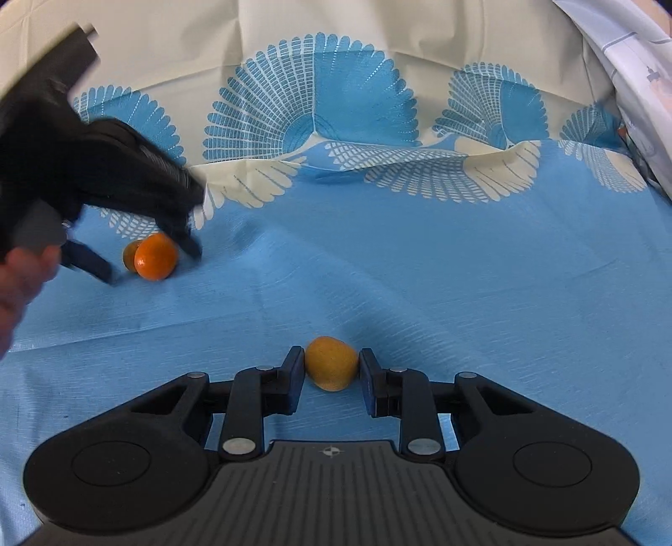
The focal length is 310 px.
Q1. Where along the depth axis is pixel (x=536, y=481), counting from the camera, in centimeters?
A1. Roughly 4.0 cm

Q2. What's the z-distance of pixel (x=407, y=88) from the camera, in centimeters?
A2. Roughly 30.9 cm

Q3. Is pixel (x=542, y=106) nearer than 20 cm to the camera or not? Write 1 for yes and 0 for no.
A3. 0

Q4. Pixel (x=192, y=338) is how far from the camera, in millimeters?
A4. Roughly 184 mm

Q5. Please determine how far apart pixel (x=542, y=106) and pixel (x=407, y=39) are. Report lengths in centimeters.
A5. Roughly 27.8 cm

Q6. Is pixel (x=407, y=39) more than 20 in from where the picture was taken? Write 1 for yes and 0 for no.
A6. 0

